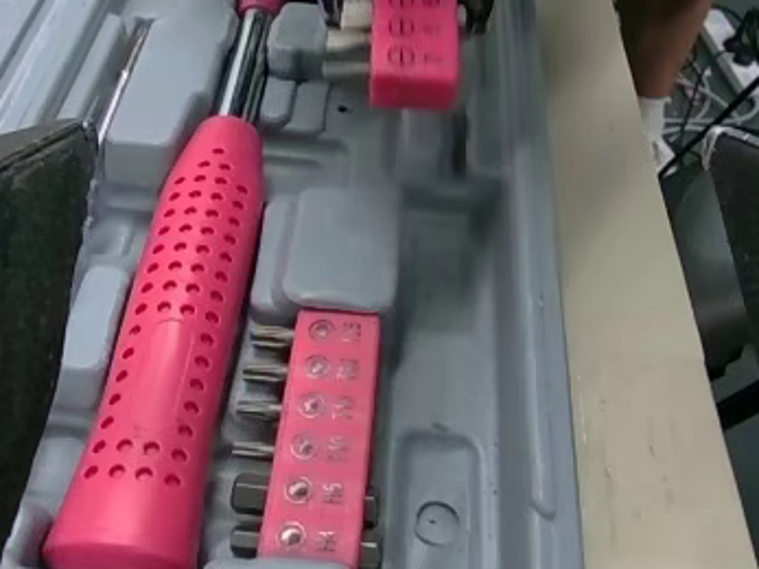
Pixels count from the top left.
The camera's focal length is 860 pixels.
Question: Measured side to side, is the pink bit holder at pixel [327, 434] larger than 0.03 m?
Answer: No.

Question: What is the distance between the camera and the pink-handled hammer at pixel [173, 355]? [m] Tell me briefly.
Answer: Close to 0.157 m.

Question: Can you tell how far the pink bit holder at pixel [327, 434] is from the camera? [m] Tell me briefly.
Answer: Estimated at 0.149 m.

